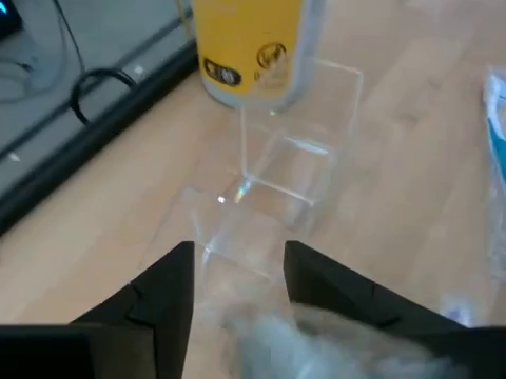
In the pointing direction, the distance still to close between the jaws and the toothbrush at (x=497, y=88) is 21.4 centimeters.
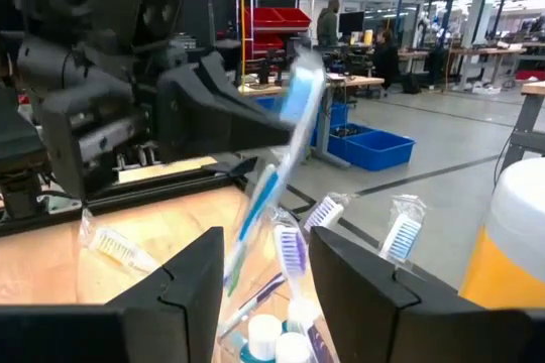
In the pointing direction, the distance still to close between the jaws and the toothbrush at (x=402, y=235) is 9.4 centimeters.
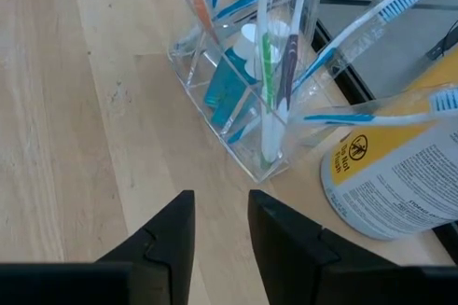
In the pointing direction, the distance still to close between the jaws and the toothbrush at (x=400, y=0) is 16.9 centimeters.
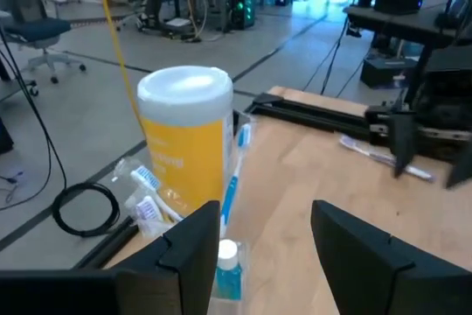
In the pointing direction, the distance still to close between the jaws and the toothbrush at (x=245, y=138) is 23.1 centimeters.
